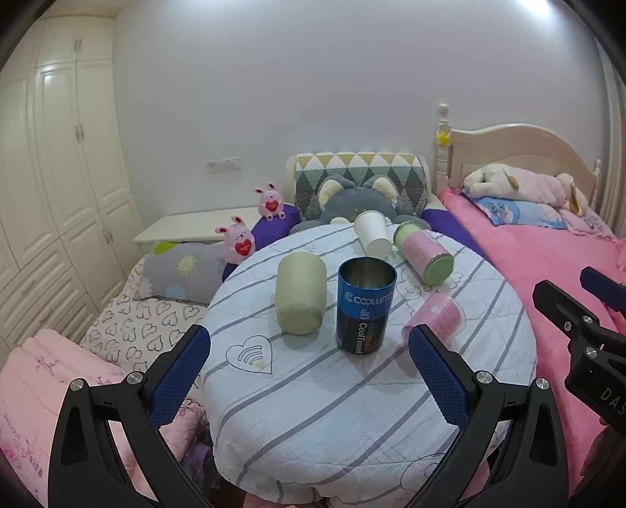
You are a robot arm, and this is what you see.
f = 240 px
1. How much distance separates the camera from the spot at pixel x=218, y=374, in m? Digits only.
0.266
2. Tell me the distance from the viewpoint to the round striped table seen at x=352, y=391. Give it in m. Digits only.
0.238
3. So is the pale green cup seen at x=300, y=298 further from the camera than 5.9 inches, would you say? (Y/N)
Y
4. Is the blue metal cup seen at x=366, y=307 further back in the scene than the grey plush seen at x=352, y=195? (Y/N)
N
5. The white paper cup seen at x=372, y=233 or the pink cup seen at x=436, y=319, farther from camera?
white paper cup
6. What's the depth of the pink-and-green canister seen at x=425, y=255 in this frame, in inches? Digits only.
14.3
